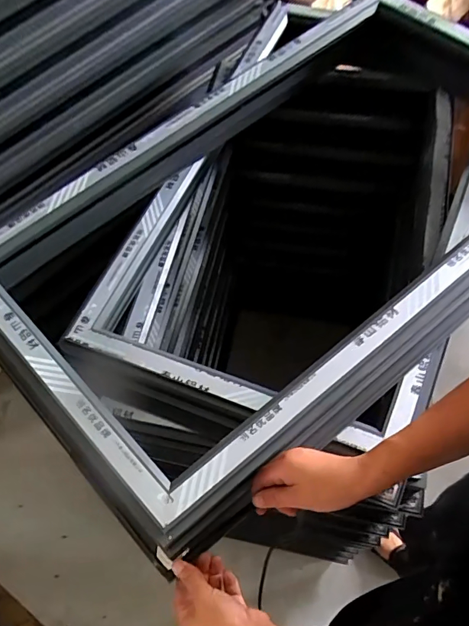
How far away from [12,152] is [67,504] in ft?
3.186

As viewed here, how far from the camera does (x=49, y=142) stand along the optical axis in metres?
1.044

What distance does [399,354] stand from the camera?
1.870ft

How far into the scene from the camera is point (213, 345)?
1315 millimetres

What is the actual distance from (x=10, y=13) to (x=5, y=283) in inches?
18.16

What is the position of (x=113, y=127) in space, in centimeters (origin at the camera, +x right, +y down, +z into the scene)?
(-28.3, -37.8, 115.2)

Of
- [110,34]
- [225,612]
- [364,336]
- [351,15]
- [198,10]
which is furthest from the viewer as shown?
[198,10]

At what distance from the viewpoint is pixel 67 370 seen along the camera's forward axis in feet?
1.683

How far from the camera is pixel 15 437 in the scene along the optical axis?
56.11 inches

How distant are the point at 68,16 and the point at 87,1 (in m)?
0.046

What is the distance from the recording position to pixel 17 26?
895mm

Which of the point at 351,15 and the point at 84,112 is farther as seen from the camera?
the point at 84,112

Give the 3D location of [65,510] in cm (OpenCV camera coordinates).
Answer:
(-54.8, 64.9, 126.9)

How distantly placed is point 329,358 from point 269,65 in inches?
21.00

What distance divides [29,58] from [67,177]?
225mm

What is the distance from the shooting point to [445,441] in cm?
41.9

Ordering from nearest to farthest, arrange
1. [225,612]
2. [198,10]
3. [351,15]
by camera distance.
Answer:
[225,612]
[351,15]
[198,10]

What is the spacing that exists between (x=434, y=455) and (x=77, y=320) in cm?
49.8

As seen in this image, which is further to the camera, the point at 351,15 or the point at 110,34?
the point at 110,34

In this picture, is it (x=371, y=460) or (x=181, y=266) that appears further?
(x=181, y=266)

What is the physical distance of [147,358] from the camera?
24.01 inches

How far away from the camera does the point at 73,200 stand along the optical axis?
2.244 feet

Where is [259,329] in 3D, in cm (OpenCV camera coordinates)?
(8.2, 10.1, 165.4)
